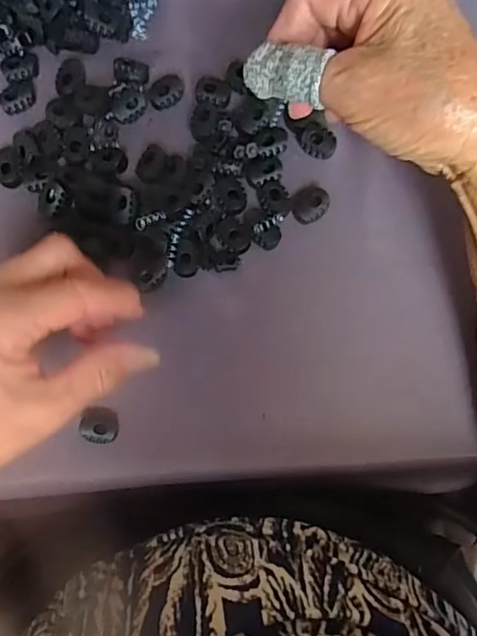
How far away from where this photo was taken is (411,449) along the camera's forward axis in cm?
31.1

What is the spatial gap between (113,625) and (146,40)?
358mm

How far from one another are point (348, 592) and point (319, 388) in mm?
117

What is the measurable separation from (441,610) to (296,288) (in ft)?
0.697

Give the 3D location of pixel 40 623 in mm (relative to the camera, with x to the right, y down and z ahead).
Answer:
(-127, 196, 312)

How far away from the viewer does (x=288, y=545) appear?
29.5cm

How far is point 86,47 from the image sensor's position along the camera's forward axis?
13.73 inches

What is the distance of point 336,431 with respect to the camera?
0.312m

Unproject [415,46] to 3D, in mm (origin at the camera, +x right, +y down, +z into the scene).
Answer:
(73, -112, 241)

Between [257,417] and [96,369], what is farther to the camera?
[257,417]

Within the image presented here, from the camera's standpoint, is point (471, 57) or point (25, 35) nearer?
point (471, 57)

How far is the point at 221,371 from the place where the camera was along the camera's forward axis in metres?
0.320

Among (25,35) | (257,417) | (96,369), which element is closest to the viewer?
(96,369)

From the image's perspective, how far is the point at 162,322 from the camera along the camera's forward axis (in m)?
0.321

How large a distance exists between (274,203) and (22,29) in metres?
0.193

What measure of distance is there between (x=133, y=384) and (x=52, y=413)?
9.1cm

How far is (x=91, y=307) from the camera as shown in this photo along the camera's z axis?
9.15 inches

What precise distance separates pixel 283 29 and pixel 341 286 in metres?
0.137

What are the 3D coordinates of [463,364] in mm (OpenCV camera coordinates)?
(132, 28, 320)

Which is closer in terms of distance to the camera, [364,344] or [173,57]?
[364,344]

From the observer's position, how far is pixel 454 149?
247mm

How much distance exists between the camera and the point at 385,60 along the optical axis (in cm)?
24.4

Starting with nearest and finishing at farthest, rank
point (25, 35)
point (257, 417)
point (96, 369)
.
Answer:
point (96, 369)
point (257, 417)
point (25, 35)
